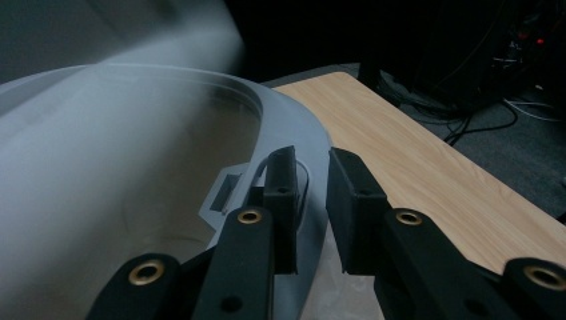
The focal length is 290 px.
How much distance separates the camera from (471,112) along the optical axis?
5.420ft

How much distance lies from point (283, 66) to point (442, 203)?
0.956 metres

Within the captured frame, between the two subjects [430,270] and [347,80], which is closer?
[430,270]

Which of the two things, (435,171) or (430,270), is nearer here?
(430,270)

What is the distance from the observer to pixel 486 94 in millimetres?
1656

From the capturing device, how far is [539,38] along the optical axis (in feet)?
4.913

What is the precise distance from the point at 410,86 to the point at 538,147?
2.400 feet

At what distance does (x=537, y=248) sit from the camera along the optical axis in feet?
1.193

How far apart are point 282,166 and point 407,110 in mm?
1803

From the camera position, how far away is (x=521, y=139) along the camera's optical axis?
1496mm

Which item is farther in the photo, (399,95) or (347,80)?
(399,95)

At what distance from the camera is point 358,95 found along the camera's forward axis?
633mm

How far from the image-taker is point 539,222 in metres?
0.393

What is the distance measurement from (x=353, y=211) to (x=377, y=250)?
0.012 metres

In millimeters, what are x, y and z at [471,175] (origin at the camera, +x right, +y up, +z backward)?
(300, -25, -457)

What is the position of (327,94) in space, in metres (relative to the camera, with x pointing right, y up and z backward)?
(0.099, 0.144, -0.636)

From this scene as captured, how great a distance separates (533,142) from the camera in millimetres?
1477
